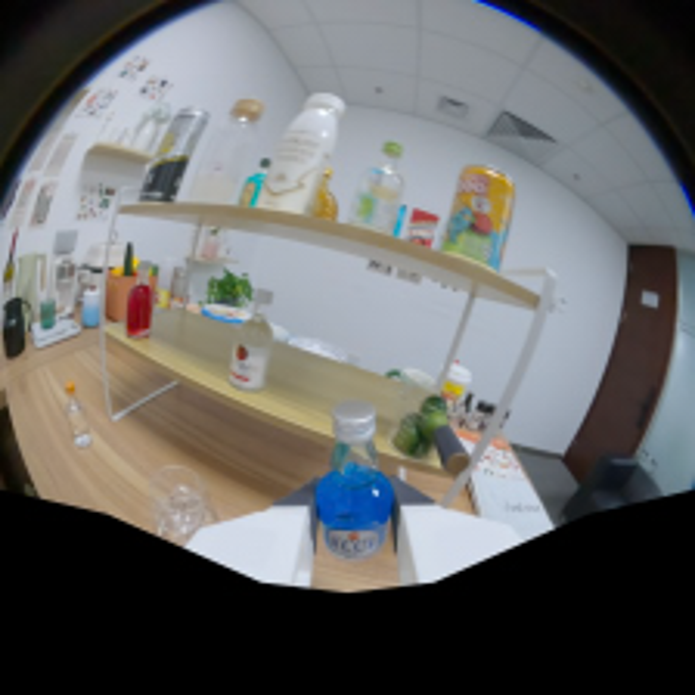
Query: How much larger is the depth of the surface at (398,345) than that of the shelf at (327,234)? Use cm.
Result: 189 centimetres
Query: How far from the surface at (435,150) is the shelf at (327,234)? Use cm.
Result: 223 centimetres
Query: What's the depth to the surface at (513,345)? Use cm.
Result: 194 centimetres
Query: What is the distance between the camera and the surface at (547,200)? Use cm.
Result: 157 centimetres
Query: Can you tell me whether the surface at (435,550) or the surface at (435,150) is closer to the camera?
Result: The surface at (435,550)
Query: Find the depth of the surface at (392,156). Use cm.
Result: 19 centimetres
Query: Does the surface at (513,153) sit beyond the 60 centimetres mark from the camera?
Result: Yes
